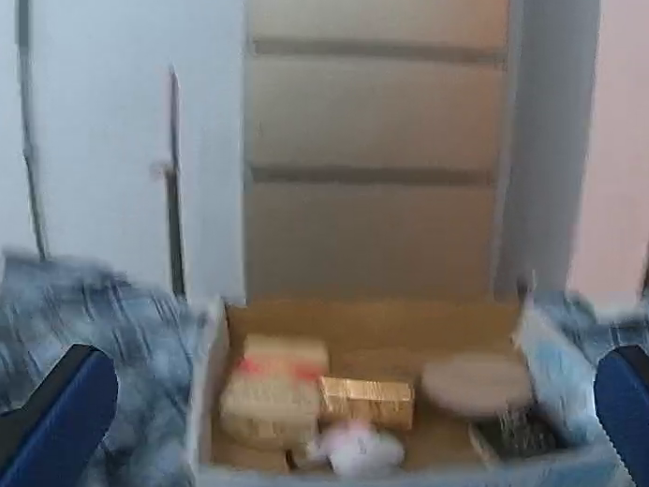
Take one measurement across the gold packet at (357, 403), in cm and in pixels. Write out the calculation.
Physical size ≈ 5.1 cm
Edges: (321, 401), (414, 408)
Apparent size = √((414 - 321)² + (408 - 401)²) = 93 px
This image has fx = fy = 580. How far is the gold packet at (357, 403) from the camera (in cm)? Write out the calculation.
Distance from the camera = focal length · physical size / apparent size = 580 · 5.1 / 93 = 31.8 cm
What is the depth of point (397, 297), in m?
1.210
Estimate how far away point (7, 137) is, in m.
1.513
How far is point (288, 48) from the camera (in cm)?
107.2
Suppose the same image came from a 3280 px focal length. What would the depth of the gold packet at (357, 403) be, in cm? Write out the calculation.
Distance from the camera = focal length · physical size / apparent size = 3280 · 5.1 / 93 = 179.9 cm
